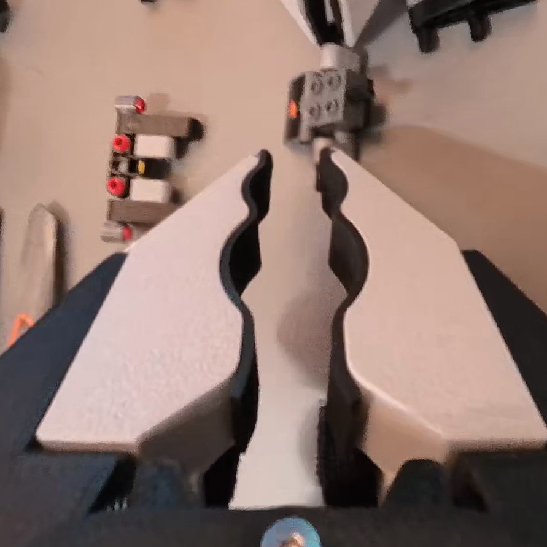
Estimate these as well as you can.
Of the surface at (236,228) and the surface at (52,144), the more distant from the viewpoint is the surface at (52,144).
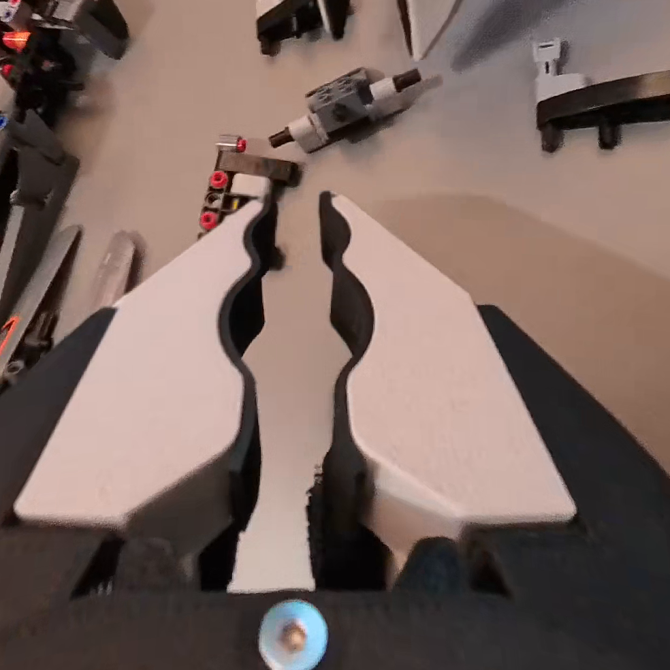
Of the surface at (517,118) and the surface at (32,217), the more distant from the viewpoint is the surface at (32,217).
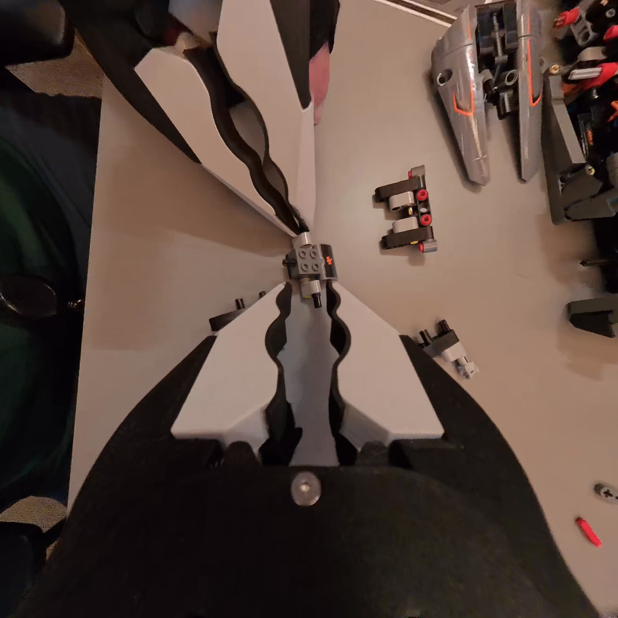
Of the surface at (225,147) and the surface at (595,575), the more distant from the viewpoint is the surface at (595,575).
